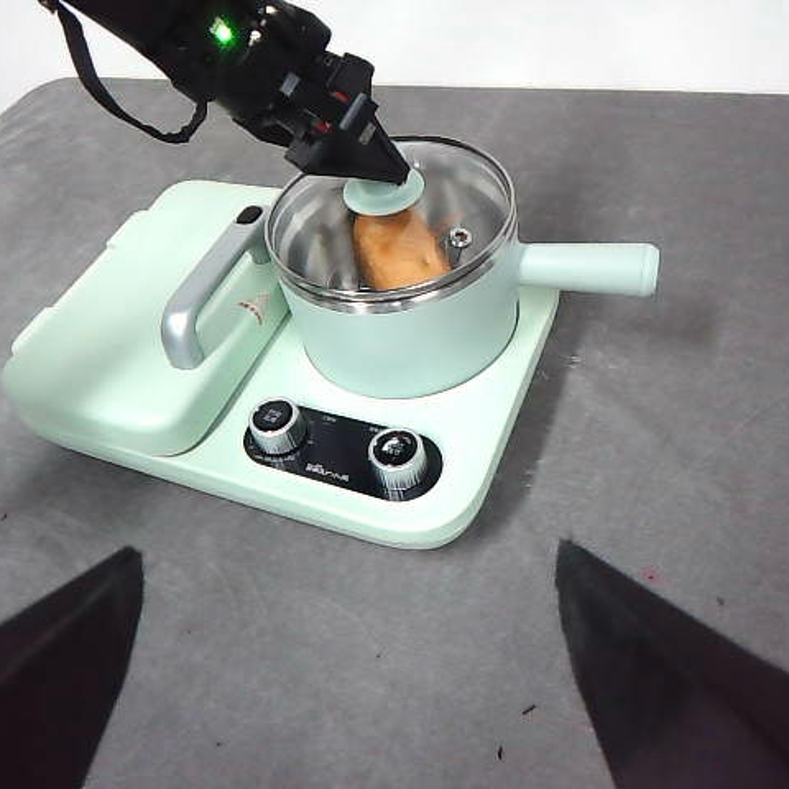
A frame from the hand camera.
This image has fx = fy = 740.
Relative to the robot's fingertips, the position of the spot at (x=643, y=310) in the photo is higher.
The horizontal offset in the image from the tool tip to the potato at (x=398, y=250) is 1.2 in right.
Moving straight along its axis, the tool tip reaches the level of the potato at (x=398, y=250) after 13.7 in.
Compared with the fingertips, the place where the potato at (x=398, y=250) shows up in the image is higher.
